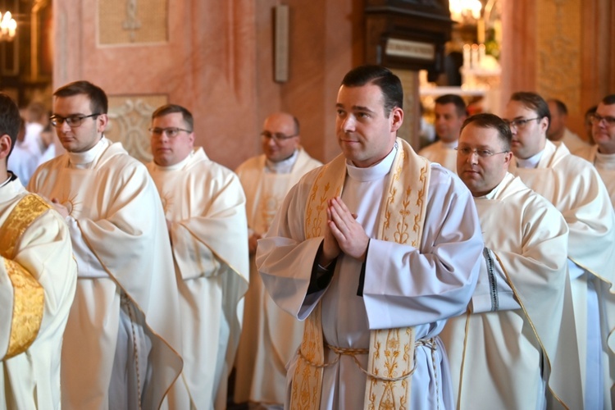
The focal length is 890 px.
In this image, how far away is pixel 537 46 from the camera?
418 inches

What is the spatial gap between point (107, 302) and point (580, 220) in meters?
2.90

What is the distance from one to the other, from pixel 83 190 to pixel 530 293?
8.60 ft

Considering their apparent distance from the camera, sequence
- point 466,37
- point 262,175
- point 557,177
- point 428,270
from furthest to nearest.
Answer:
point 466,37 → point 262,175 → point 557,177 → point 428,270

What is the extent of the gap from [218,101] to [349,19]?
1354 millimetres

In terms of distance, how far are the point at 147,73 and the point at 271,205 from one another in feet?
5.81

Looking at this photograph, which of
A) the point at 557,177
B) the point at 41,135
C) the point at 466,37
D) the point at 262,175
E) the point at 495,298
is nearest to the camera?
the point at 495,298

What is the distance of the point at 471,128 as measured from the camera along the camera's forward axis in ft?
15.3

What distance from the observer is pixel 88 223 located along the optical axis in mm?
5016

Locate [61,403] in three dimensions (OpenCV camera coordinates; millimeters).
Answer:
(-1411, 1138, 5133)

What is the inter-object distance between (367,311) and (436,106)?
4917mm

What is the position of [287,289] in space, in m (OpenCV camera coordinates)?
(-0.08, 0.33, 3.50)

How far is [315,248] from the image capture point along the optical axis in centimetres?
340

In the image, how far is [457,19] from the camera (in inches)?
625

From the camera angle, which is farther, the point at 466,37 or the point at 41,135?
the point at 466,37

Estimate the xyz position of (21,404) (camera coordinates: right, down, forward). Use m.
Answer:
(-1.09, 0.76, 3.42)

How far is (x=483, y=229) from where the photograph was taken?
4758mm

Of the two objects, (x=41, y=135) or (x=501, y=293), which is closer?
(x=501, y=293)

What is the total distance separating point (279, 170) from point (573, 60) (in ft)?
16.3

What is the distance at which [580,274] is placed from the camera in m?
5.46

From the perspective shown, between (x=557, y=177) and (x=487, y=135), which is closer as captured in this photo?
(x=487, y=135)

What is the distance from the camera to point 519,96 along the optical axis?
18.7 ft

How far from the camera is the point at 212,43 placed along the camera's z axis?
766 centimetres
